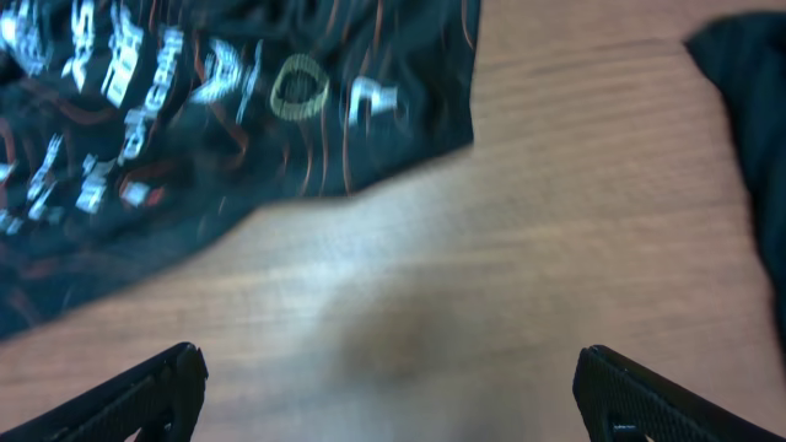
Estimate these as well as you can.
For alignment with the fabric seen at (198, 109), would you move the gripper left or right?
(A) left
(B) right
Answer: A
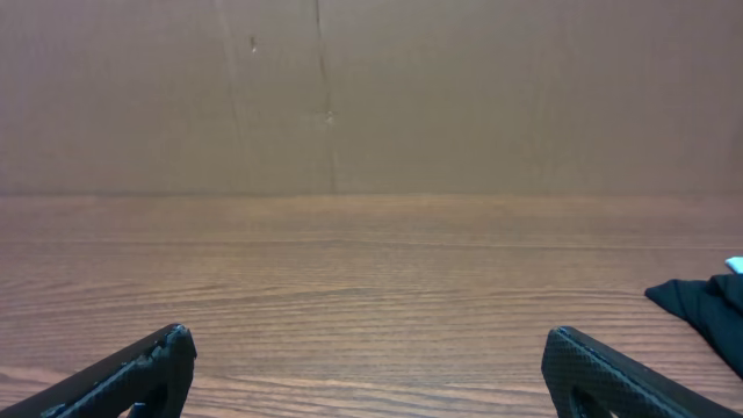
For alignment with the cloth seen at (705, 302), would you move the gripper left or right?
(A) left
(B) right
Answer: B
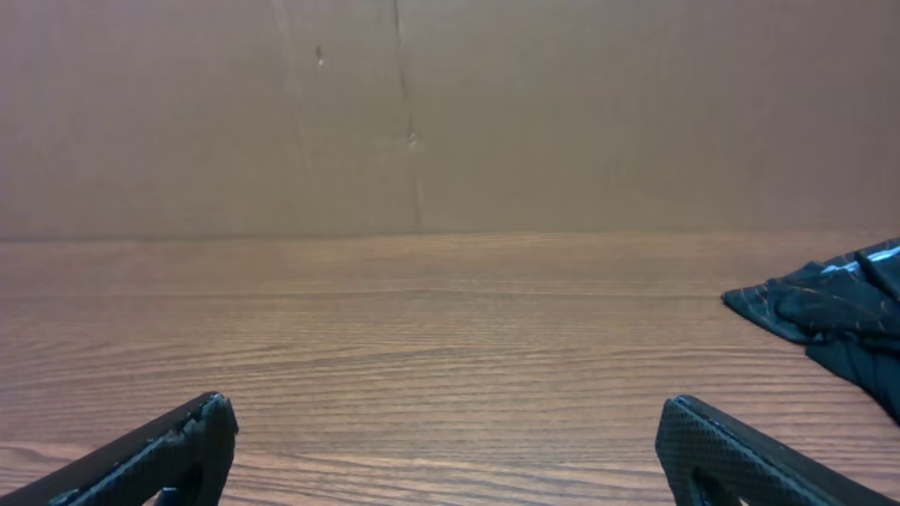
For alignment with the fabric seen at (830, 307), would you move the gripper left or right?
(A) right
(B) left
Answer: A
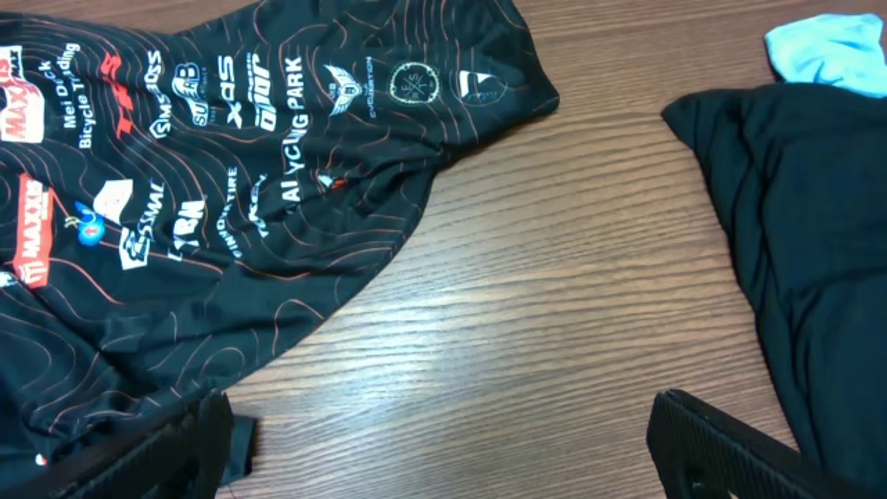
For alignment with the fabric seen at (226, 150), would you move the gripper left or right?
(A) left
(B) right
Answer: A
